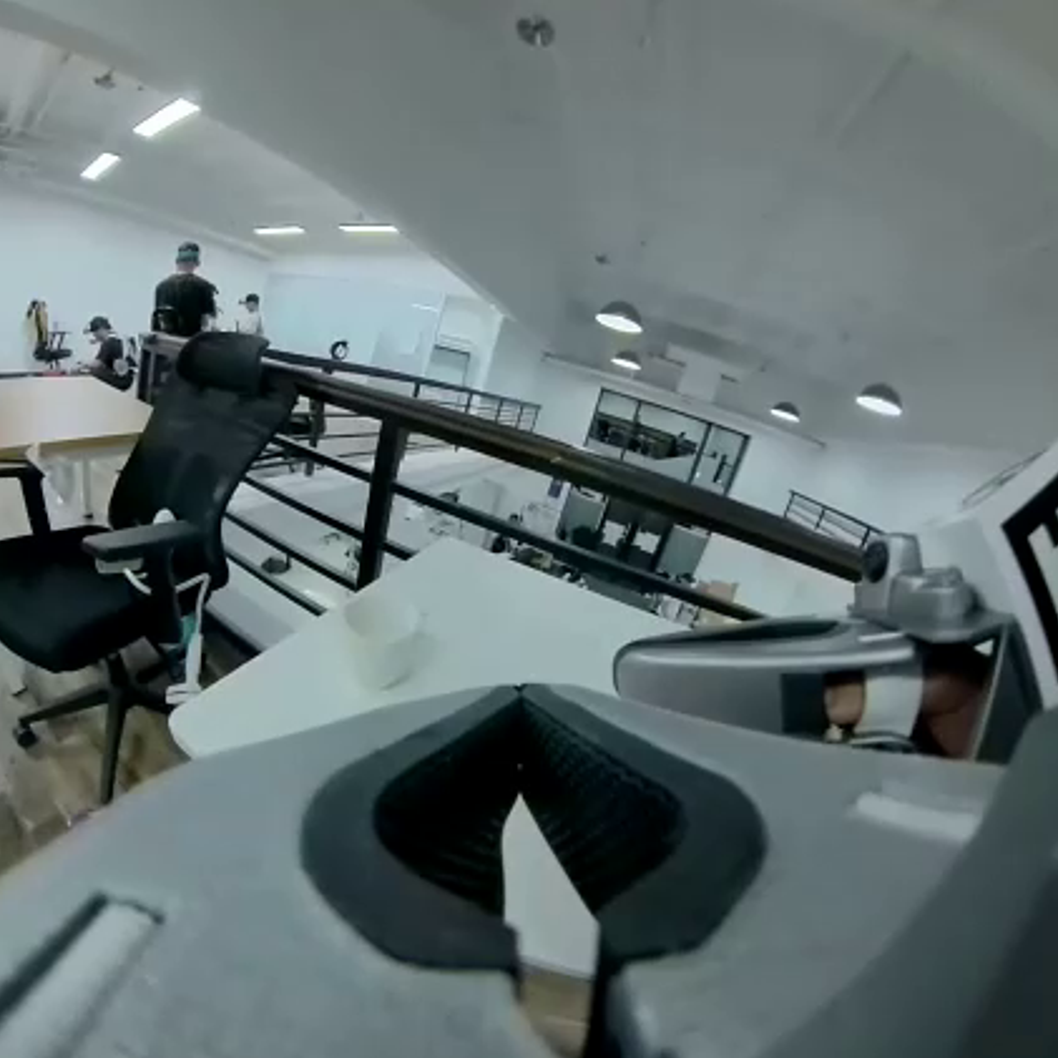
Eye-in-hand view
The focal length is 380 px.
(1) In the real world, how wide is the white cup at 383,627?
Solution: 6.8 centimeters
(2) How far from the camera would you say the white cup at 383,627 is?
Solution: 36.7 centimeters
